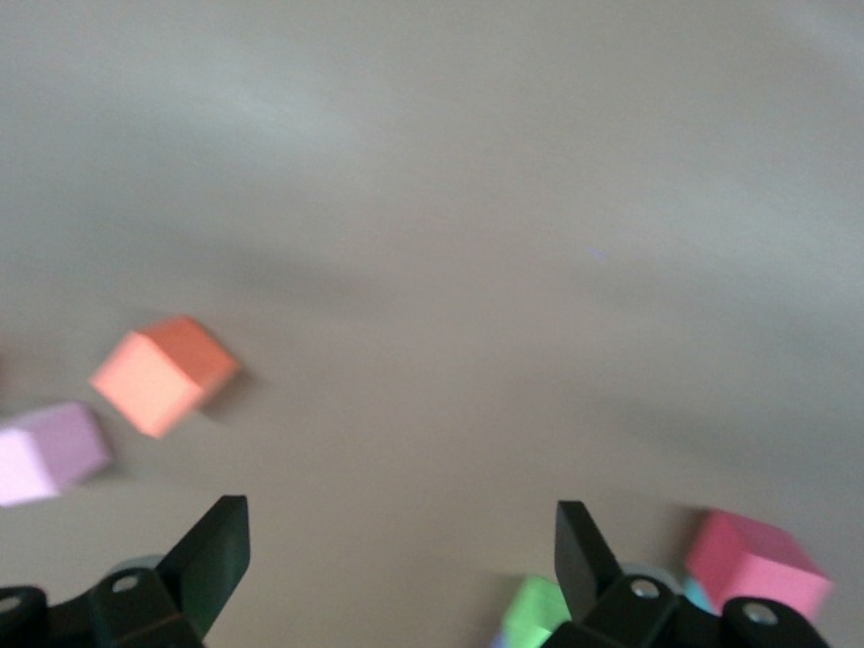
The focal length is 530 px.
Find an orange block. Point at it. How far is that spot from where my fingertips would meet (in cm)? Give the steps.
Where the fingertips would meet: pixel (403, 527), depth: about 16.4 cm
Orange block: pixel (164, 373), depth: about 38.9 cm
Forward = object depth - fingertip depth = 38.9 - 16.4 = 22.5 cm
Right of the fingertips: about -19.3 cm
Down from the fingertips: about -3.0 cm
Distance = sqrt(forward^2 + right^2 + down^2) = sqrt(22.5^2 + (-19.3)^2 + (-3.0)^2) = 29.8 cm
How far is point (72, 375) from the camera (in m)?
0.47
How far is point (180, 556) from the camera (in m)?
0.12
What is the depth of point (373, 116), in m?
0.39
